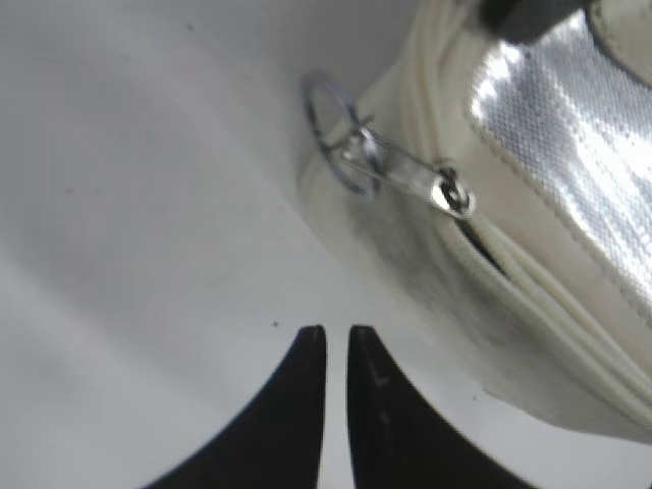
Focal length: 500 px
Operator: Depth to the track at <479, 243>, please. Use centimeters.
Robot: about 10 cm
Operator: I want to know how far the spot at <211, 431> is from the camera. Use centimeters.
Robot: about 22 cm
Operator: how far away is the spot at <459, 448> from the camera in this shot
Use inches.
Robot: about 3 in
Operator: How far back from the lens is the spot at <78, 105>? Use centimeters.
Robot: about 21 cm
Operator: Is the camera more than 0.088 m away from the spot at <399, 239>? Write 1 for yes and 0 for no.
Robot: 1
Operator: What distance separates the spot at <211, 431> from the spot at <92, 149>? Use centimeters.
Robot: about 13 cm
